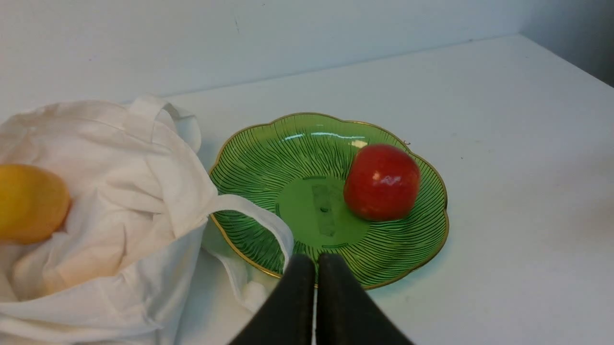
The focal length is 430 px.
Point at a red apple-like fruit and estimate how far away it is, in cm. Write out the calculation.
Pixel: (382, 182)
Opposite edges: (370, 220), (396, 147)
Apparent size = sqrt((396 - 370)^2 + (220 - 147)^2) = 77 px
Physical size ≈ 7.8 cm
Distance from the camera = focal length * physical size / apparent size = 430 * 7.8 / 77 = 43.6 cm
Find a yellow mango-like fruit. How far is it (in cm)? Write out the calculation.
Pixel: (29, 203)
Opposite edges: (35, 166), (35, 242)
Apparent size = 242 - 166 = 76 px
Physical size ≈ 6.6 cm
Distance from the camera = focal length * physical size / apparent size = 430 * 6.6 / 76 = 37.3 cm
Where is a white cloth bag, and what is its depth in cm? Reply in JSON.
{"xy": [120, 191], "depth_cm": 43.6}
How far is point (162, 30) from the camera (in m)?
0.55
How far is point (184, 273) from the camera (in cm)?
32.0
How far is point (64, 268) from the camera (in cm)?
36.6
